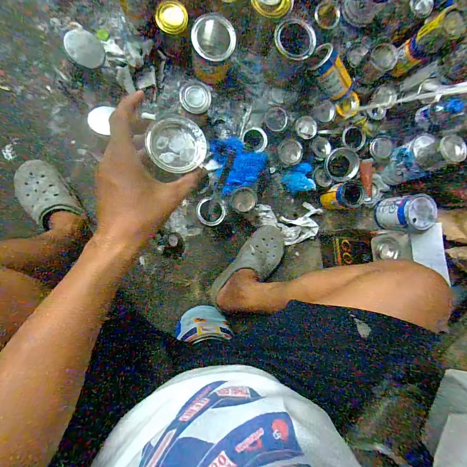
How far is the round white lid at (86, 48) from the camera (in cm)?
59.1
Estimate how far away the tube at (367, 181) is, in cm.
77.5
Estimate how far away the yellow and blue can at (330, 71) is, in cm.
69.8
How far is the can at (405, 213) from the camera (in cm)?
81.3
